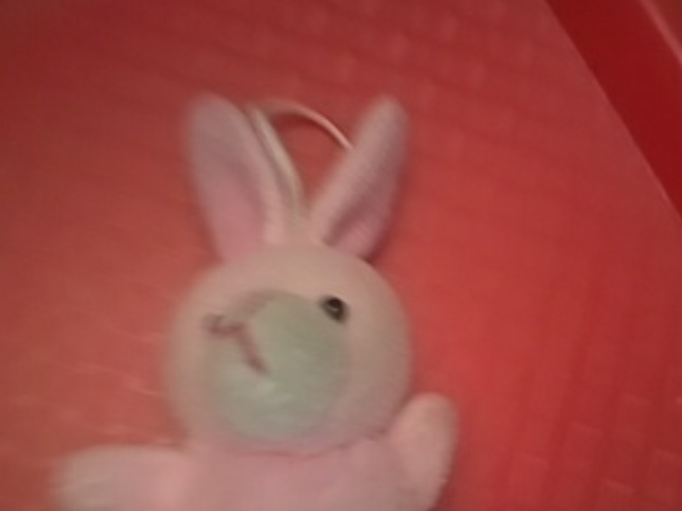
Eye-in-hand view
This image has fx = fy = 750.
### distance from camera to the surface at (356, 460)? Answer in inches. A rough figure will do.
about 4 inches

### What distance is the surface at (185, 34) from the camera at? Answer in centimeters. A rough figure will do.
about 15 centimeters

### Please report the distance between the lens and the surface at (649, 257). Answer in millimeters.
about 140 millimeters

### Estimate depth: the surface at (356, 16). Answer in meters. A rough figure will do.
about 0.15 meters

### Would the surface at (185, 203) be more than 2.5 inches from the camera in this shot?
yes

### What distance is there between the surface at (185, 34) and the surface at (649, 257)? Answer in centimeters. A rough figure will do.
about 10 centimeters

